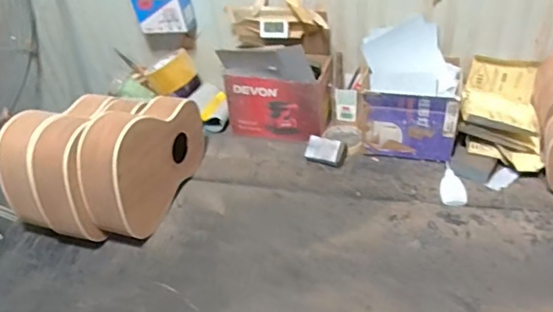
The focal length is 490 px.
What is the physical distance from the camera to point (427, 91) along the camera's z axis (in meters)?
0.92

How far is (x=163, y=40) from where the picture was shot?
3.624ft

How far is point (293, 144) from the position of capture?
3.221 feet

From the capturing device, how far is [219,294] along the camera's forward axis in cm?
74.7

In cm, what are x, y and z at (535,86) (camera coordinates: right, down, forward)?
(47.8, -12.9, 91.3)

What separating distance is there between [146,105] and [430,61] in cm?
52.9

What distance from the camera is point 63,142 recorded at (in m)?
0.75

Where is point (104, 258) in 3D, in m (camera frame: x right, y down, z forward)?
(-0.285, 0.169, 0.819)

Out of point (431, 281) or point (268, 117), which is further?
point (268, 117)

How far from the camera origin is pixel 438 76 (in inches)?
36.00

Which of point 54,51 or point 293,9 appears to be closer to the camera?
point 293,9

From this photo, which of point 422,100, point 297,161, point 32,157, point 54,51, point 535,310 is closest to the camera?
point 535,310

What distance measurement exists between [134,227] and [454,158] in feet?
1.88

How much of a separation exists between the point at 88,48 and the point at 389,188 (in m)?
0.77

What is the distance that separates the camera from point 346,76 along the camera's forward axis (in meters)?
1.01

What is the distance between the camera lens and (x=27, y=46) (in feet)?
3.91

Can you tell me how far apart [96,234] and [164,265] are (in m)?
0.13

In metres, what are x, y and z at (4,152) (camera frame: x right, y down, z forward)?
(-0.436, -0.005, 0.791)

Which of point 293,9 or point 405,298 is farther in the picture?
point 293,9

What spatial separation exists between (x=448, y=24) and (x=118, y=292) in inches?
28.80

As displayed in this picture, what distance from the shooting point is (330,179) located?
2.995ft

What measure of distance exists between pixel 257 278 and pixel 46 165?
1.209 feet

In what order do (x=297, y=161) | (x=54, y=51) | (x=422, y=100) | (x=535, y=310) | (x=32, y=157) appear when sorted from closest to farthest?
(x=535, y=310), (x=32, y=157), (x=422, y=100), (x=297, y=161), (x=54, y=51)
